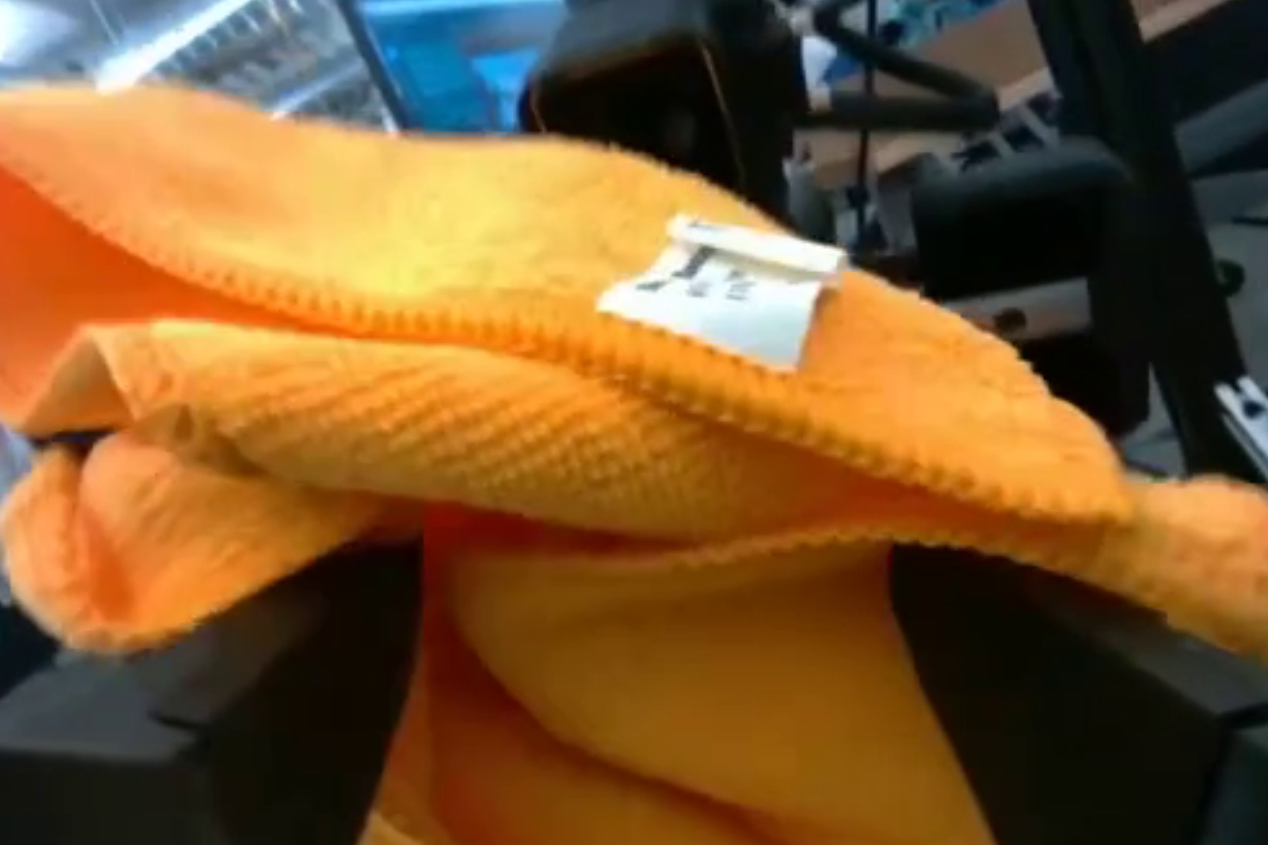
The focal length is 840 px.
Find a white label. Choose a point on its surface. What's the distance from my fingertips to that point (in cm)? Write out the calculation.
Where the fingertips would meet: at (673, 566), depth ≈ 11.0 cm
White label: at (729, 306), depth ≈ 7.9 cm
Forward = object depth - fingertip depth = 7.9 - 11.0 = -3.1 cm
Right of the fingertips ≈ 0.3 cm
Down from the fingertips ≈ -3.0 cm
Total distance = √(forward² + right² + down²) = √((-3.1)² + 0.3² + (-3.0)²) = 4.3 cm
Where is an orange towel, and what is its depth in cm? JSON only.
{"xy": [282, 295], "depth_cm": 7.9}
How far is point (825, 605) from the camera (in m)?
0.098
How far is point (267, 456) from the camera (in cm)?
7.2
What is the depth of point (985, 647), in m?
0.088
